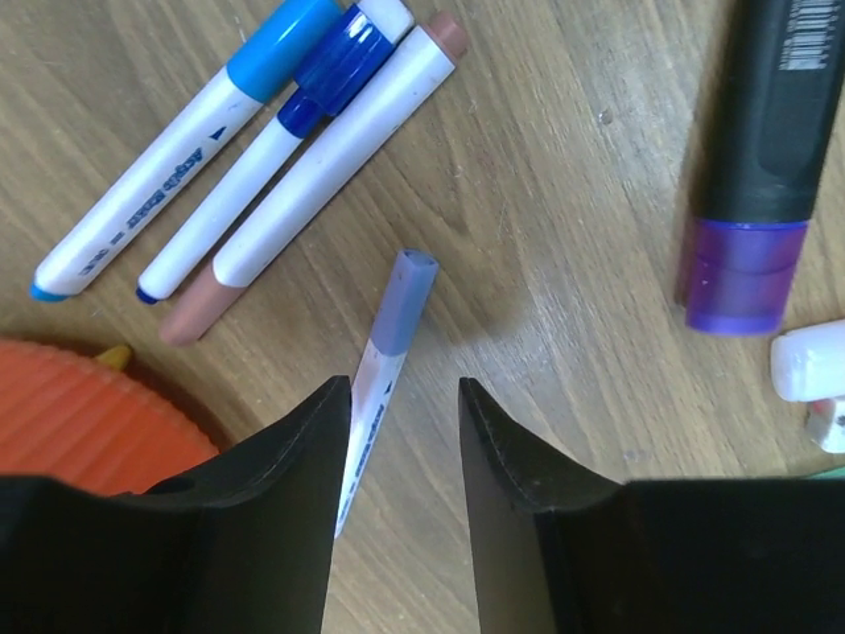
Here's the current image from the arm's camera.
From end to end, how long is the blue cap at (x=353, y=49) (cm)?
Roughly 3.2 cm
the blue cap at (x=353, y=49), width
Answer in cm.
Roughly 1.4 cm
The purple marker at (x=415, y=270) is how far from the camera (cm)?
Roughly 14.5 cm
